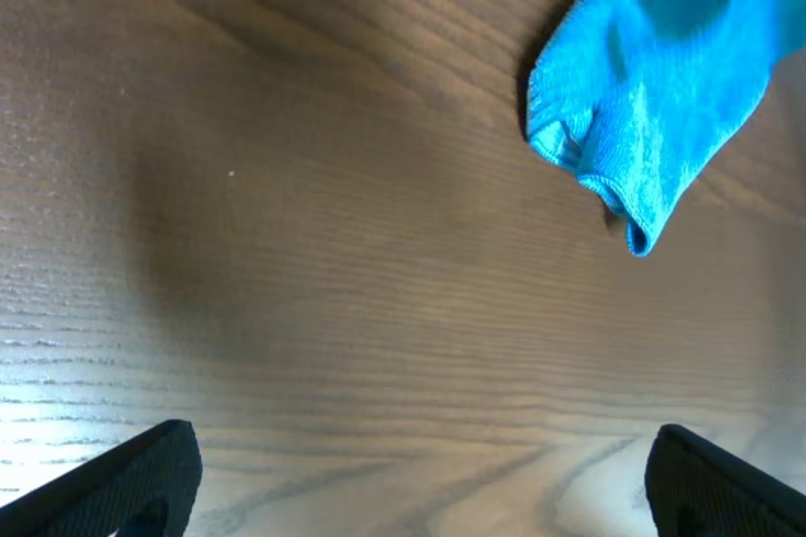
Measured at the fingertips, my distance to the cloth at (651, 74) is 12.1in.
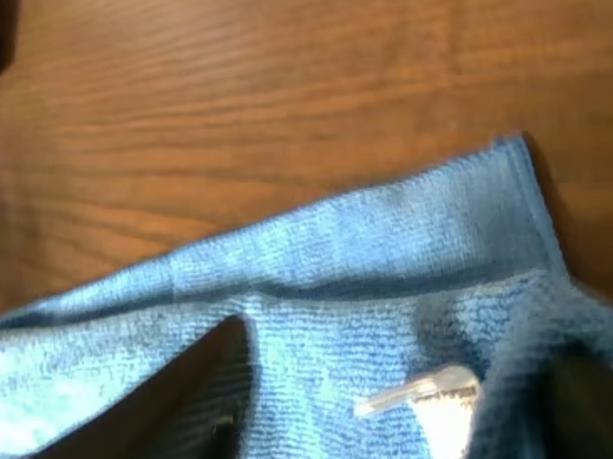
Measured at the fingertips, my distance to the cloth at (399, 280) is 2.4in.
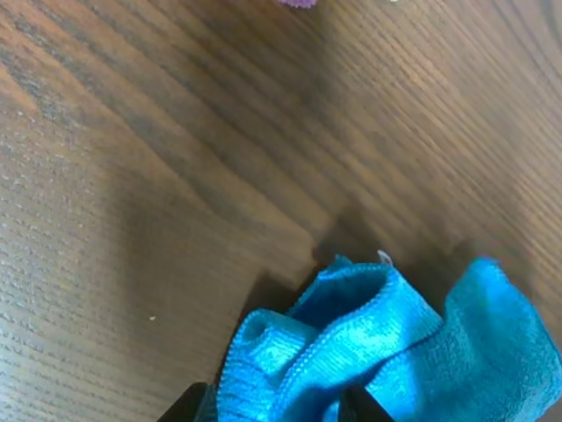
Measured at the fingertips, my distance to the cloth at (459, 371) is 5.9in.
